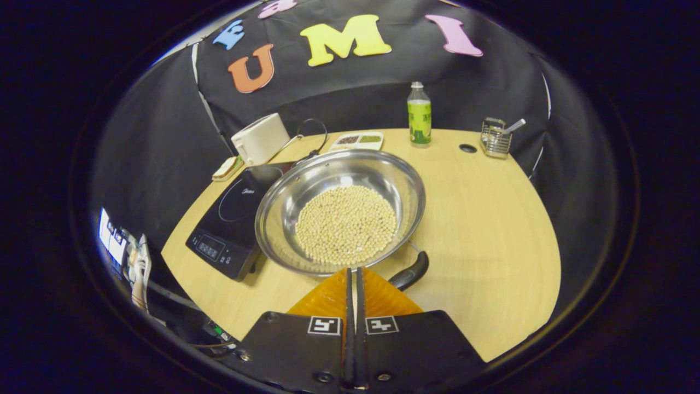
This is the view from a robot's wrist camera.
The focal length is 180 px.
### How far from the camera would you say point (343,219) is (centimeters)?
About 30.0 cm

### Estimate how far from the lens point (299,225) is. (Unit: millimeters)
About 311 mm

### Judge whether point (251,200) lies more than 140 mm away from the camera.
Yes

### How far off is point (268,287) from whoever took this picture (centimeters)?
About 24.0 cm

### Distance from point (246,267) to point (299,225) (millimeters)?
About 132 mm

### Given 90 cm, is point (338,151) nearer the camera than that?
Yes

